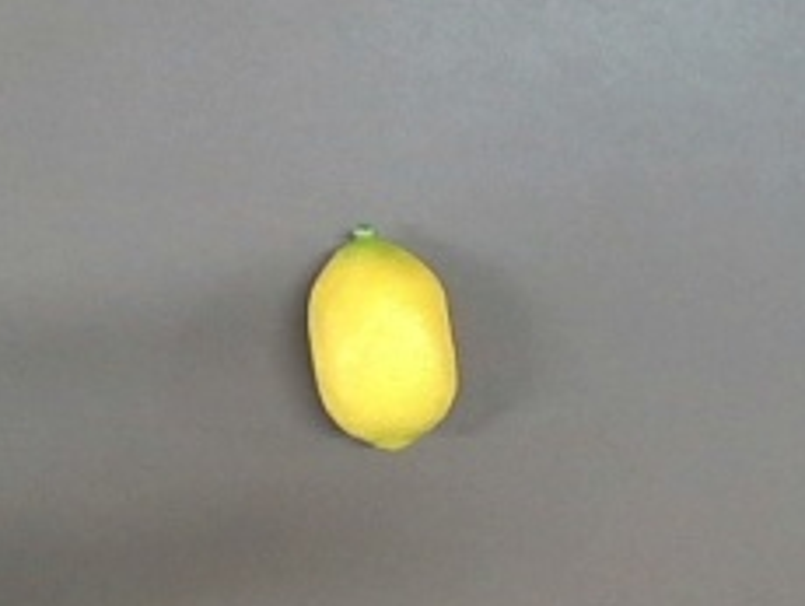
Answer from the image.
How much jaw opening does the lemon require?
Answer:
5.6cm
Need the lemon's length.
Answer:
9.2cm
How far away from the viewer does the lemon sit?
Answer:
54.0cm
